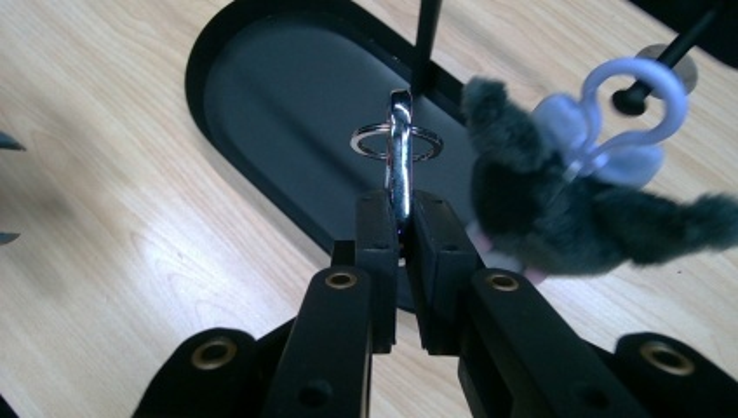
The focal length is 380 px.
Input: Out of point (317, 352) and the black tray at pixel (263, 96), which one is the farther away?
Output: The more distant is the black tray at pixel (263, 96).
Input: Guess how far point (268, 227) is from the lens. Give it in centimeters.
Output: It's about 28.4 centimeters away.
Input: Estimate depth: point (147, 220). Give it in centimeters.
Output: The camera is 28.9 centimeters from point (147, 220).
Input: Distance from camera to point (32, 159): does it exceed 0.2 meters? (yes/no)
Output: Yes
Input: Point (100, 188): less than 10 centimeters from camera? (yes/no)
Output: No
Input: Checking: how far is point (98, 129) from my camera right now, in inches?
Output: Estimated at 12.1 inches.
